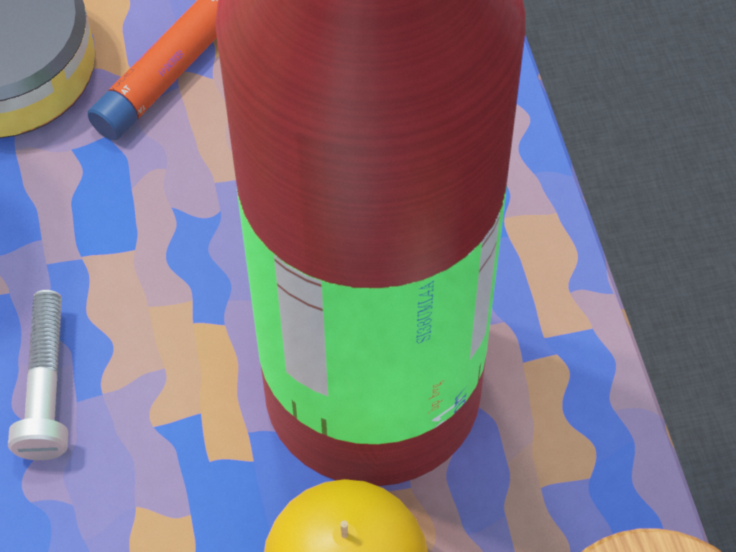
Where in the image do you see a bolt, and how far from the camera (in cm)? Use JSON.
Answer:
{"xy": [42, 386], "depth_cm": 64.5}

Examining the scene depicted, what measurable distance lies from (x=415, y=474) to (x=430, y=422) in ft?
0.138

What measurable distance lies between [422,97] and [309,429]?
20.9 cm

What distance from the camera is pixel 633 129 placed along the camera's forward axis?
1.718 meters

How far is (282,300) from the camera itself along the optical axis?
53.7cm

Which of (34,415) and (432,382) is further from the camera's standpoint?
(34,415)

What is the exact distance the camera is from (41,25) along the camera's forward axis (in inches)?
28.11

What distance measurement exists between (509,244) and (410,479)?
0.117m

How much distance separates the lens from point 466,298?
53.9 centimetres

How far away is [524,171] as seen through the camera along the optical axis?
71.6 cm

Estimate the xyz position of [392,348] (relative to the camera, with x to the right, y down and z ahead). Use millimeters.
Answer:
(8, 24, 542)

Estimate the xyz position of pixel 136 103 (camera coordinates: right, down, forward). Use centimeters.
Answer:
(-10.2, -7.6, 71.8)

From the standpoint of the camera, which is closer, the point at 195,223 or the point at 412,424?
the point at 412,424

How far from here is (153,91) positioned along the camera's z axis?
723 mm

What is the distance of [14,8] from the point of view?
0.719 m

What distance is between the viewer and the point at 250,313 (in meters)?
0.680

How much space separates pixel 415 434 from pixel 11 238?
0.208 m

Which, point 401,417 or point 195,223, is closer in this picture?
point 401,417
